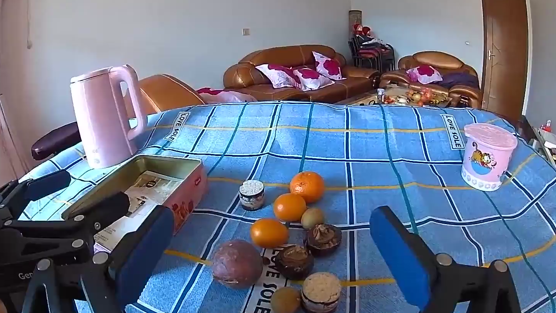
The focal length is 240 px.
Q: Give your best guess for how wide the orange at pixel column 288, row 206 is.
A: 1.5 inches
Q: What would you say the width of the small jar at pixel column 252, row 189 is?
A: 1.3 inches
